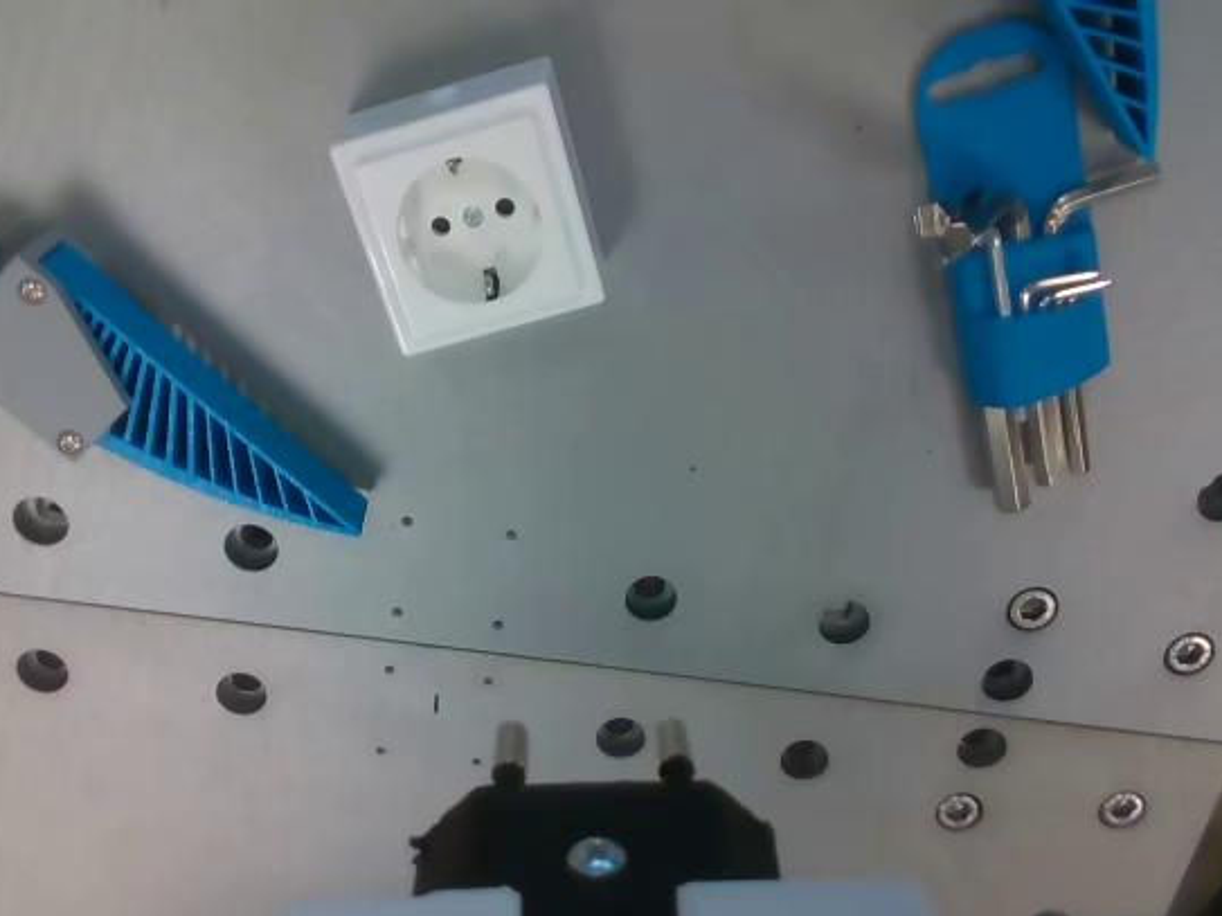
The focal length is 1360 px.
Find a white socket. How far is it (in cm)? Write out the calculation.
Pixel: (462, 185)
Edges: (436, 91), (503, 326)
Size in the image = √((503 - 436)² + (326 - 91)²) = 244 px
True size ≈ 6.5 cm
Distance = focal length · true size / size in the image = 1360 · 6.5 / 244 = 36.2 cm
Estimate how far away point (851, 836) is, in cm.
53.1
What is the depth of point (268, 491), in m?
0.424
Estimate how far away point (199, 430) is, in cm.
41.8
